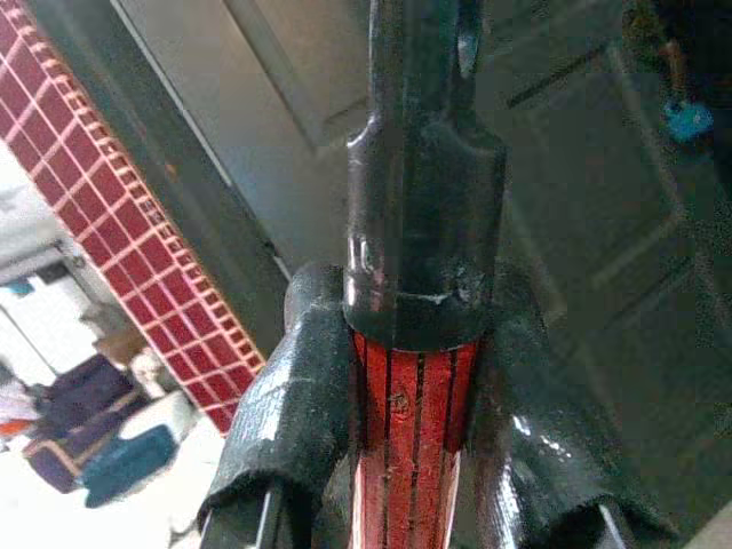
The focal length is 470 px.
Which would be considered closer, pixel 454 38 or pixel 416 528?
pixel 454 38

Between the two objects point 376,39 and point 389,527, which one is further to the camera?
point 389,527

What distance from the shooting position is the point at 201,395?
68.9 cm

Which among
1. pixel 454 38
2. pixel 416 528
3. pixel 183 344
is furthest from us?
pixel 183 344

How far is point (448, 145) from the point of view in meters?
0.058

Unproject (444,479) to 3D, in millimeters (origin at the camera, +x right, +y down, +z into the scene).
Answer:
(14, 38, 85)

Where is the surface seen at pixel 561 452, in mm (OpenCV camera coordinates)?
(23, 22, 57)

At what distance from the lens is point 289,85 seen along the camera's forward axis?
1.853ft

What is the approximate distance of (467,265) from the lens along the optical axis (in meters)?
0.063

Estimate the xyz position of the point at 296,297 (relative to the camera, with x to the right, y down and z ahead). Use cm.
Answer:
(-1.3, 0.4, 8.2)

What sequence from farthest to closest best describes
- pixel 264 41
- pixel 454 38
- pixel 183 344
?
pixel 183 344 → pixel 264 41 → pixel 454 38

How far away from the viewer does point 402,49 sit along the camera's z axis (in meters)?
0.057

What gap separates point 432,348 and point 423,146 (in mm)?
28

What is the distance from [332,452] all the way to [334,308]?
0.024m

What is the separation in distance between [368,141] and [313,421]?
0.037m

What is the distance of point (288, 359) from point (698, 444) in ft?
3.305

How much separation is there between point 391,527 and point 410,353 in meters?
0.048

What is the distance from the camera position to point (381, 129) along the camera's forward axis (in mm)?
60

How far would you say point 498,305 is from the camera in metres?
0.075

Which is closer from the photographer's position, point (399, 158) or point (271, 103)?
point (399, 158)

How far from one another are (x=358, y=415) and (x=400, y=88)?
52 mm

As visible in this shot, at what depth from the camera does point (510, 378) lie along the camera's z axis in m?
0.063

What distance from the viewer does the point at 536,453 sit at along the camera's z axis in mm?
57
